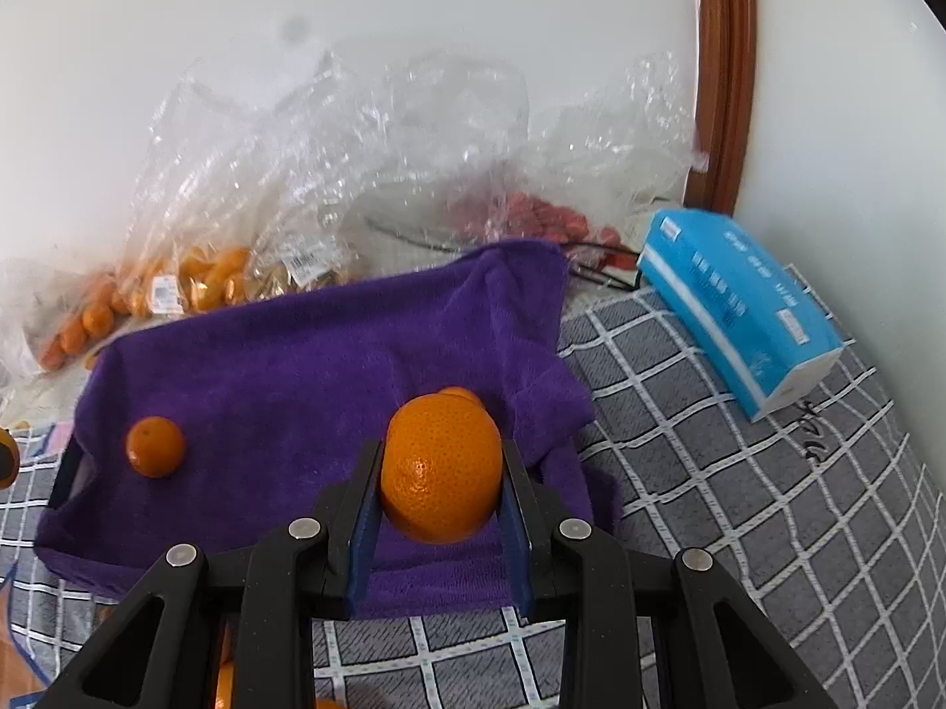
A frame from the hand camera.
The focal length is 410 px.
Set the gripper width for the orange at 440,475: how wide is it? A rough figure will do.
3 centimetres.
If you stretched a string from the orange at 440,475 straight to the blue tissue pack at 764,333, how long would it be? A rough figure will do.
21 centimetres.
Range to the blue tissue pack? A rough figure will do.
18 centimetres.
